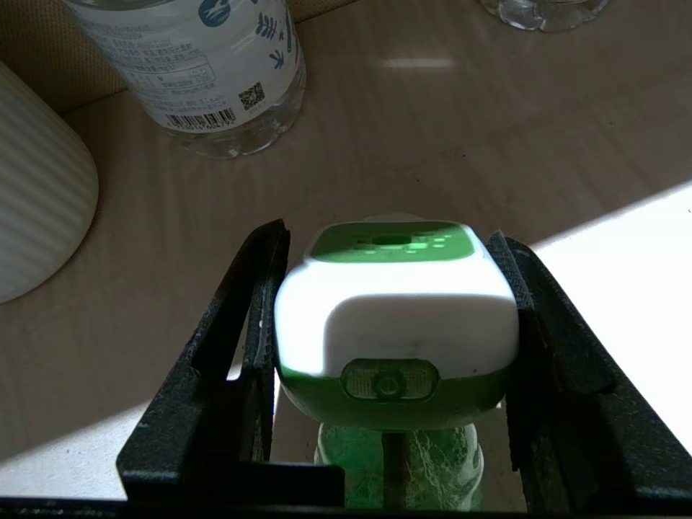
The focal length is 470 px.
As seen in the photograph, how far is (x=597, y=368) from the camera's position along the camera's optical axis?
74 millimetres

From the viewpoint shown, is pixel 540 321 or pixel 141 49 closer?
pixel 540 321

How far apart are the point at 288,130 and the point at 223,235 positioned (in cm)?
5.6

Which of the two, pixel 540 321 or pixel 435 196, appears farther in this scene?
pixel 435 196

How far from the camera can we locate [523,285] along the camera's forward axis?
0.090 m

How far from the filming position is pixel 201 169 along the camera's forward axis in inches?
8.10

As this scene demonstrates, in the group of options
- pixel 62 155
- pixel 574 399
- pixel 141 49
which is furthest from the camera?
pixel 62 155

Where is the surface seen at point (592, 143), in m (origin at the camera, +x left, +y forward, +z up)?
(-0.101, 0.188, 0.048)

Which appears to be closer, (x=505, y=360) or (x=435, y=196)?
(x=505, y=360)

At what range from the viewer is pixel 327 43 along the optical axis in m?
0.220

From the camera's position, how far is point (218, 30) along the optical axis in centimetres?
14.0

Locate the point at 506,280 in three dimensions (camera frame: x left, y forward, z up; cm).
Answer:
(-3.0, 8.7, -0.4)

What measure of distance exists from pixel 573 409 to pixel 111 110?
232 mm

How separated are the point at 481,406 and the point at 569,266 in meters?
0.112

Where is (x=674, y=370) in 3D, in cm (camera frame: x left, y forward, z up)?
(-11.3, 15.7, -3.8)

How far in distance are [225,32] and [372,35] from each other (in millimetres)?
98

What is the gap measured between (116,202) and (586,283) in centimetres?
19.7

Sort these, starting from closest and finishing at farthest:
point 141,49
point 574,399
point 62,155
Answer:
point 574,399 → point 141,49 → point 62,155

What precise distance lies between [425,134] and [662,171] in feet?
0.310

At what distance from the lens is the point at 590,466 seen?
0.062 meters

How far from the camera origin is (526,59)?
0.673ft

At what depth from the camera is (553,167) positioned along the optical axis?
0.187 metres

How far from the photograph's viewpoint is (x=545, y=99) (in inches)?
7.77
